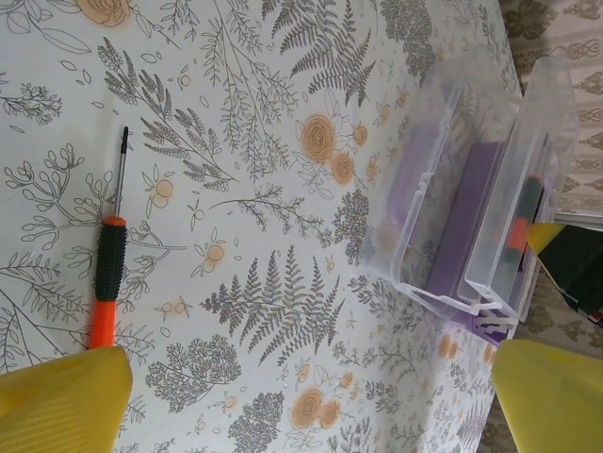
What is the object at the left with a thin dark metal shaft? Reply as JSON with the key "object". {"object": "screwdriver"}
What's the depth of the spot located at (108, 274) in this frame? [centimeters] 20.0 cm
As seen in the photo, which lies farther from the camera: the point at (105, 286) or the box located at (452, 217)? The box located at (452, 217)
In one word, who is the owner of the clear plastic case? Unknown
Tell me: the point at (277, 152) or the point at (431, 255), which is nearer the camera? The point at (277, 152)
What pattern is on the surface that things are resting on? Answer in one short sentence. It has a pattern of ferns, leafy sprigs and flowers on a pale background.
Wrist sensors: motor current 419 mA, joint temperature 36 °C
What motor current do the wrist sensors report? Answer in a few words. 419 mA
